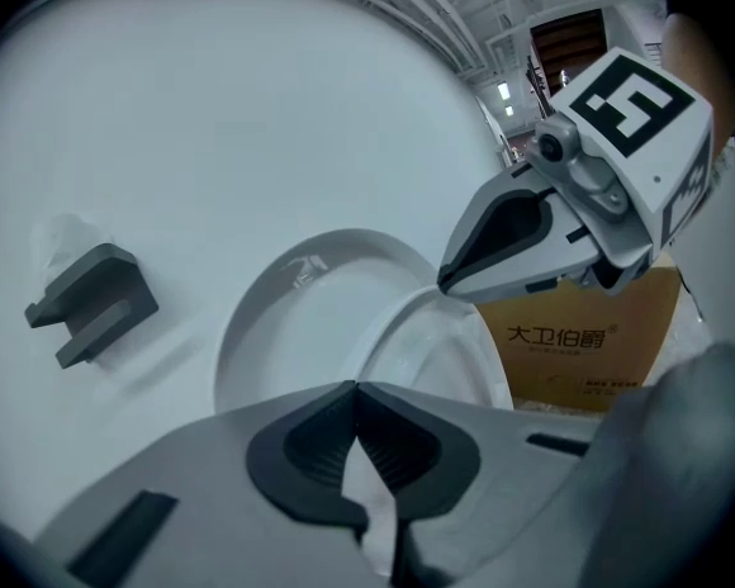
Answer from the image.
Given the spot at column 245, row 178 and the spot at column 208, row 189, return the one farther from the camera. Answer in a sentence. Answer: Of the two, the spot at column 245, row 178 and the spot at column 208, row 189, the farther is the spot at column 245, row 178.
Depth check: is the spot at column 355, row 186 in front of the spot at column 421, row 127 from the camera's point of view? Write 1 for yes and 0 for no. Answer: 1
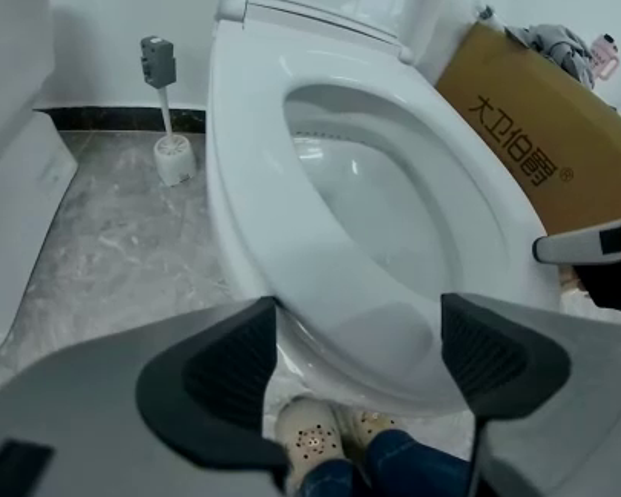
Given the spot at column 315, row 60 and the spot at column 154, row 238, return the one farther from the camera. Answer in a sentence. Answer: Of the two, the spot at column 315, row 60 and the spot at column 154, row 238, the farther is the spot at column 154, row 238.
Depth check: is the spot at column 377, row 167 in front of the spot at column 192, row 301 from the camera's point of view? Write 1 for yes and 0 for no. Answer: 1
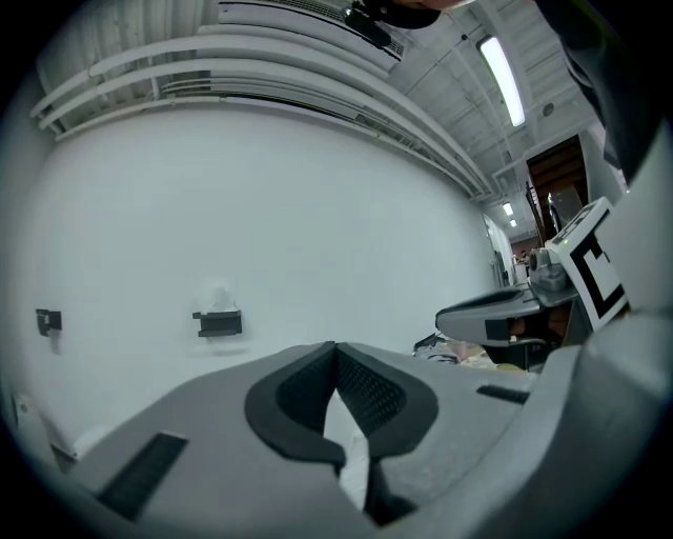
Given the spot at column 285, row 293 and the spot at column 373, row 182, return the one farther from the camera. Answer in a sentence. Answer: Of the two, the spot at column 285, row 293 and the spot at column 373, row 182, the farther is the spot at column 373, row 182.
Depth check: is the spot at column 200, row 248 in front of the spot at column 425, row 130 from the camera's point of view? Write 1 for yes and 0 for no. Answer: 1
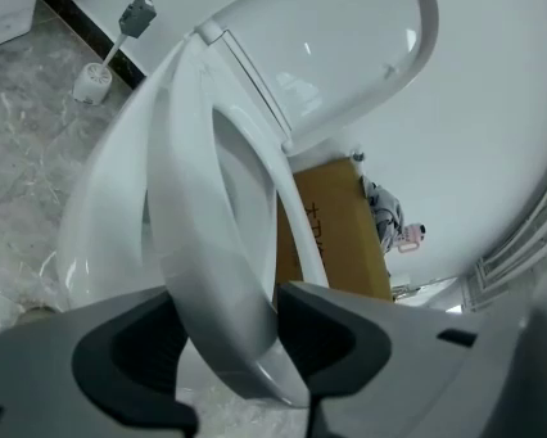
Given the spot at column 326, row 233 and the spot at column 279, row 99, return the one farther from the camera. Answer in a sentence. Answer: Of the two, the spot at column 326, row 233 and the spot at column 279, row 99, the farther is the spot at column 326, row 233.
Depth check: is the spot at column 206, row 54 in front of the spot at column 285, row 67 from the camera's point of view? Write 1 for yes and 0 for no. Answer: 1
